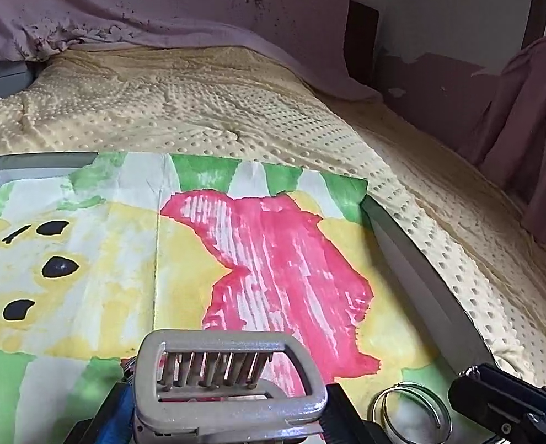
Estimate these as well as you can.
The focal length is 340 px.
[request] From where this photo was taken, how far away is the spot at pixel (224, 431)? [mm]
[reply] It's about 74 mm away.
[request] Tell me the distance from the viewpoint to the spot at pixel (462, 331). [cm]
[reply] The camera is 18.9 cm from the spot at pixel (462, 331).
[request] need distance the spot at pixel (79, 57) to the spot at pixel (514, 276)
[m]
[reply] Roughly 1.260 m in a straight line.
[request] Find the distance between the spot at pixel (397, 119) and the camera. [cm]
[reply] Maybe 121.8 cm.
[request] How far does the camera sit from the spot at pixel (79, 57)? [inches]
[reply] It's 34.7 in away.
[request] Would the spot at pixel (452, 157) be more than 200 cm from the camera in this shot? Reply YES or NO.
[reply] NO
